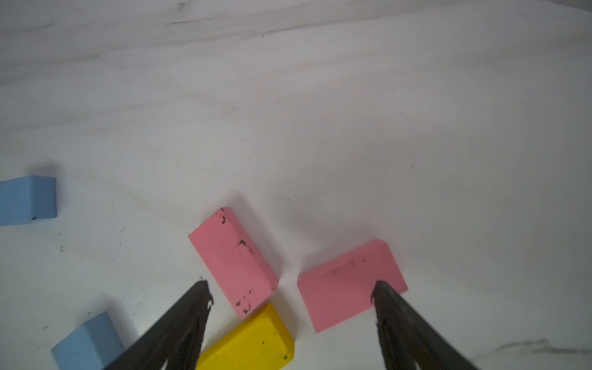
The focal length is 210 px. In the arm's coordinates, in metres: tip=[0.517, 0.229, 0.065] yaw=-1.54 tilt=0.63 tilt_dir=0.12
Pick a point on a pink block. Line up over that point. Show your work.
Pink block: pixel (247, 280)
Where the gripper would land: (294, 267)
Offset right in the picture ~ -0.029 m
Offset up in the picture ~ -0.004 m
Picture right, in the arm's axes = (cos(yaw), sin(yaw)) = (cos(-1.54), sin(-1.54)) = (0.031, -1.000)
Picture up, in the arm's axes = (-sin(yaw), cos(yaw)) = (1.000, 0.031)
Move = offset right * picture right + offset up * picture up = -0.029 * (0.031, -1.000) + (-0.004) * (1.000, 0.031) = (-0.005, 0.029) m
Goal = tip + move = (0.517, 0.229) + (-0.005, 0.029) = (0.512, 0.258) m
Length of the move = sqrt((-0.005)**2 + 0.029**2) = 0.029 m
Lined up before moving (within 0.02 m)? 0.029 >= 0.02, so no
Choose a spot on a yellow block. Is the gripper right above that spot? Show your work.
Yellow block: pixel (257, 346)
Where the gripper would land: (294, 267)
Offset right in the picture ~ -0.021 m
Offset up in the picture ~ -0.039 m
Picture right, in the arm's axes = (cos(yaw), sin(yaw)) = (cos(-1.54), sin(-1.54)) = (0.031, -1.000)
Picture up, in the arm's axes = (-sin(yaw), cos(yaw)) = (1.000, 0.031)
Move = offset right * picture right + offset up * picture up = -0.021 * (0.031, -1.000) + (-0.039) * (1.000, 0.031) = (-0.040, 0.020) m
Goal = tip + move = (0.517, 0.229) + (-0.040, 0.020) = (0.477, 0.249) m
Length of the move = sqrt((-0.040)**2 + 0.020**2) = 0.045 m
Lined up (within 0.02 m)? 0.045 >= 0.02, so no
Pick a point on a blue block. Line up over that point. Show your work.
Blue block: pixel (91, 347)
Where the gripper would land: (294, 267)
Offset right in the picture ~ -0.129 m
Offset up in the picture ~ -0.046 m
Picture right, in the arm's axes = (cos(yaw), sin(yaw)) = (cos(-1.54), sin(-1.54)) = (0.031, -1.000)
Picture up, in the arm's axes = (-sin(yaw), cos(yaw)) = (1.000, 0.031)
Move = offset right * picture right + offset up * picture up = -0.129 * (0.031, -1.000) + (-0.046) * (1.000, 0.031) = (-0.050, 0.128) m
Goal = tip + move = (0.517, 0.229) + (-0.050, 0.128) = (0.467, 0.357) m
Length of the move = sqrt((-0.050)**2 + 0.128**2) = 0.137 m
Lined up before moving (within 0.02 m)? 0.137 >= 0.02, so no
